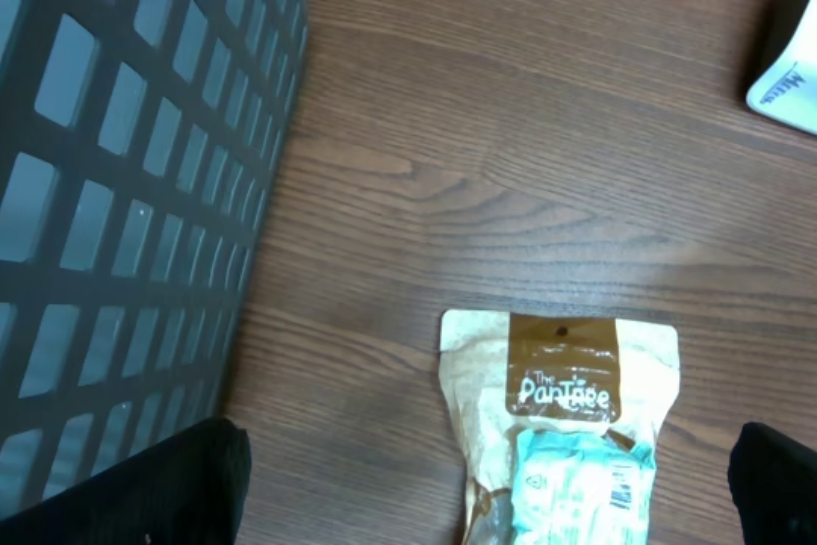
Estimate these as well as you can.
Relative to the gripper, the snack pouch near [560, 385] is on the right.
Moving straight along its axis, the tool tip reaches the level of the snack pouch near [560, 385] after 17 cm.
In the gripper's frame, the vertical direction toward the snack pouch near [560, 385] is down.
